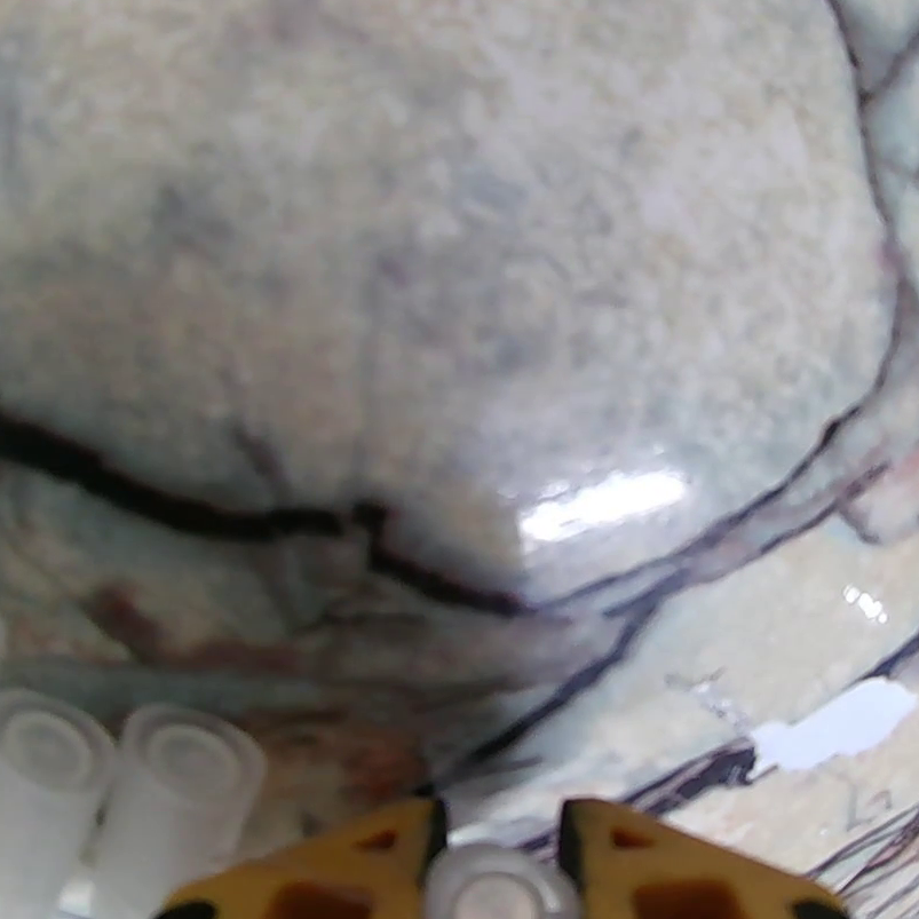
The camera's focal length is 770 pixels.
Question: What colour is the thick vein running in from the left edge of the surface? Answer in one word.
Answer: Black

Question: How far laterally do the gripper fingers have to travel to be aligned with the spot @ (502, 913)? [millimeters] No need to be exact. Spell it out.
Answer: Right: four millimetres.

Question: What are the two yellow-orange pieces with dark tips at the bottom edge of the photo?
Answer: Your gripper's fingers

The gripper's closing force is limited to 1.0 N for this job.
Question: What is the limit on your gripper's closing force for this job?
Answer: 1.0 N

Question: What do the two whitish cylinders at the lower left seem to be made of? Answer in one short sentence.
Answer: They seem to be made of translucent plastic.

